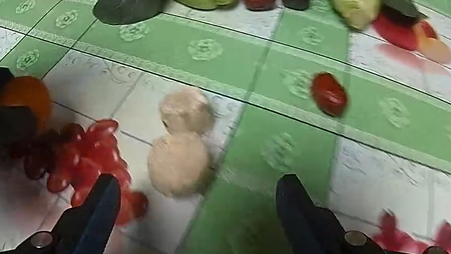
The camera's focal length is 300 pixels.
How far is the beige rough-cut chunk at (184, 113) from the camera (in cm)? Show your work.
Actual size ≈ 2.5 cm
Edges: (162, 122), (209, 104)
Size in pixels = √((209 − 162)² + (122 − 104)²) = 50 px
Distance from the camera = focal length × actual size / size in pixels = 300 × 2.5 / 50 = 15.0 cm
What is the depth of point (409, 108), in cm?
16.9
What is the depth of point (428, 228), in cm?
11.9
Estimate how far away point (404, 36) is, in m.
0.215
